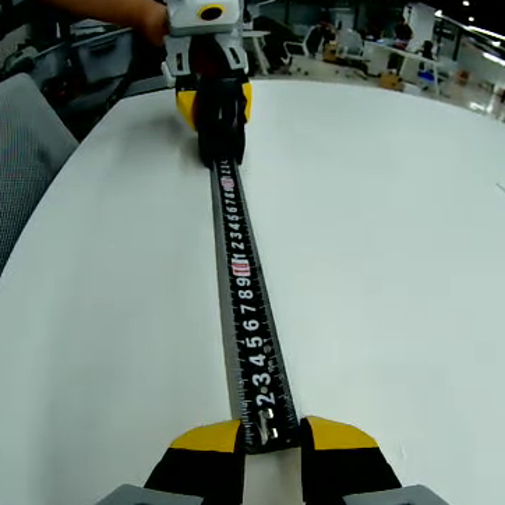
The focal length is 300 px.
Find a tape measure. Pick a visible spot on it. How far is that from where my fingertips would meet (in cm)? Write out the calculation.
Where the fingertips would meet: at (283, 405), depth ≈ 12.5 cm
Tape measure: at (257, 371), depth ≈ 13.6 cm
Ahead = object depth - fingertip depth = 13.6 - 12.5 = 1.1 cm
Right of the fingertips ≈ -1.3 cm
Down from the fingertips ≈ -1.3 cm
Distance = √(ahead² + right² + down²) = √(1.1² + (-1.3)² + (-1.3)²) = 2.1 cm
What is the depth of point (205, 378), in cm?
13.4
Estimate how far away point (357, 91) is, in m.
0.56
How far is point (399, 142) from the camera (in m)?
0.36
